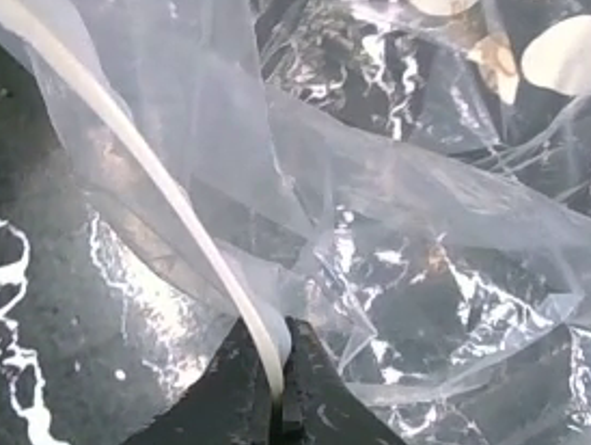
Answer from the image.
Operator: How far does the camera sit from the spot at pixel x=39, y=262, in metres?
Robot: Roughly 0.269 m.
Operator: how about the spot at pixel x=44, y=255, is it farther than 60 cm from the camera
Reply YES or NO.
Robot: NO.
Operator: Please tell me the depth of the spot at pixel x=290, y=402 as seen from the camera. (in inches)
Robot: Roughly 4.1 in.
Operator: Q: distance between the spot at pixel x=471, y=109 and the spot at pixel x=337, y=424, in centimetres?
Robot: Roughly 22.5 cm.
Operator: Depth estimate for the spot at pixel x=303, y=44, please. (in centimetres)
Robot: Roughly 28.5 cm.
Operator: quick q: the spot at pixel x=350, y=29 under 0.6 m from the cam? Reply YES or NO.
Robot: YES.
